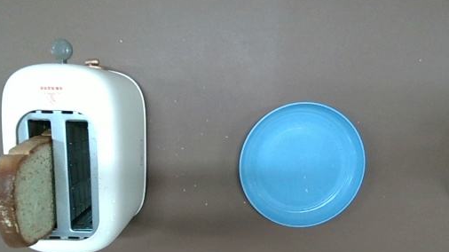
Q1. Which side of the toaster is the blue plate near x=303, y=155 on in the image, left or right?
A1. Right.

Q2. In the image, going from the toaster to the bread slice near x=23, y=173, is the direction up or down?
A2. Down.

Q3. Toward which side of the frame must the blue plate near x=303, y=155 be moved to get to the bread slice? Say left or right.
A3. Left.

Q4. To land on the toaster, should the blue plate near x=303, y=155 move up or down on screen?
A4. Up.

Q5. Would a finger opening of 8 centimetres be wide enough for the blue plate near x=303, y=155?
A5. No.

